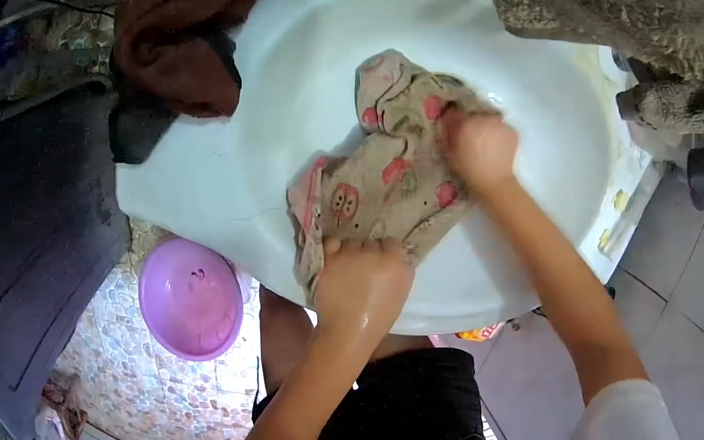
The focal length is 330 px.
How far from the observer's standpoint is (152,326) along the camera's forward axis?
807 millimetres

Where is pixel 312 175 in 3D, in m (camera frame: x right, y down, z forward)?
(-0.035, -0.039, 0.285)

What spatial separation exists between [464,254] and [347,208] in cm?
15.1

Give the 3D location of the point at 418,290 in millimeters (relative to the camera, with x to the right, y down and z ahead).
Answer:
(76, 81, 371)

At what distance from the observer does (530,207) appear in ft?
0.958

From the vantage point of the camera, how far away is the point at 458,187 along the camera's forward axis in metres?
0.367

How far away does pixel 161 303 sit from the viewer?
0.835 metres

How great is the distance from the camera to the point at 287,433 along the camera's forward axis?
0.244m

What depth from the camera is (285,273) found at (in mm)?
281

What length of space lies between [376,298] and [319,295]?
4.9 centimetres

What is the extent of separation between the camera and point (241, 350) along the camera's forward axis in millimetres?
1221

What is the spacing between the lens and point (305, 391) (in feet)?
0.803

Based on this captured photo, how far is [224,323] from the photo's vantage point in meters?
0.923

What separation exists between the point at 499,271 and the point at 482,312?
0.052 metres

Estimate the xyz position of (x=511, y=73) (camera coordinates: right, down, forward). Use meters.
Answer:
(0.176, -0.175, 0.323)
